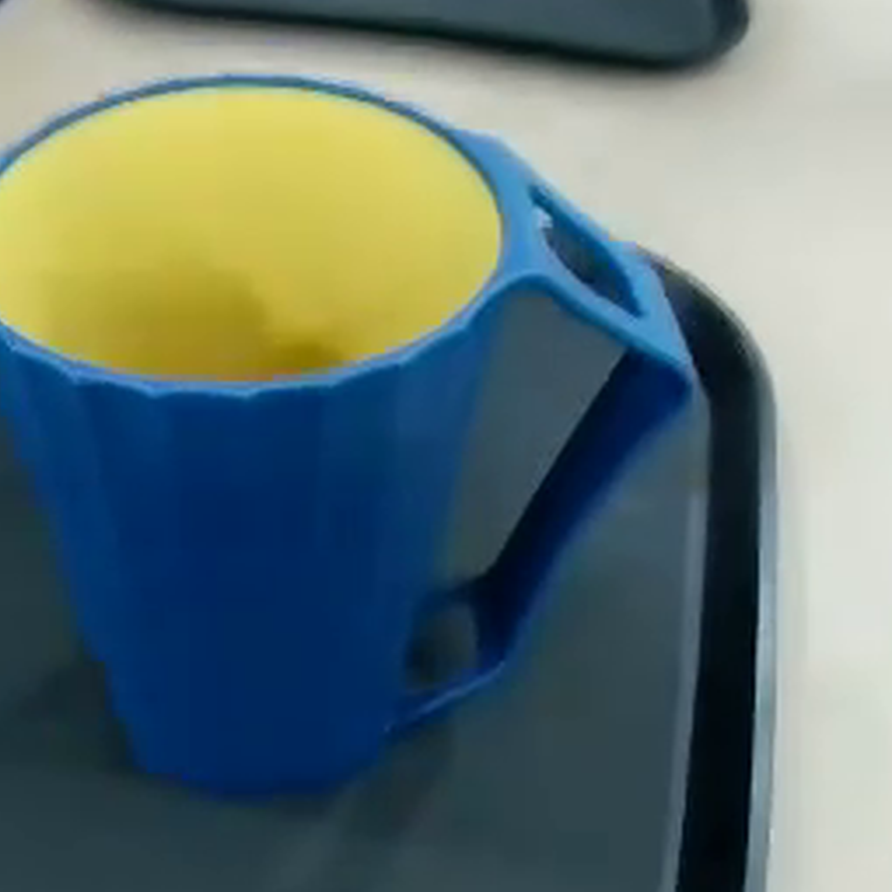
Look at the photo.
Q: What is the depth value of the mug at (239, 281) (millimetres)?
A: ~207mm.
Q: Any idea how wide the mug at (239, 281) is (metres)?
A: ~0.10m.
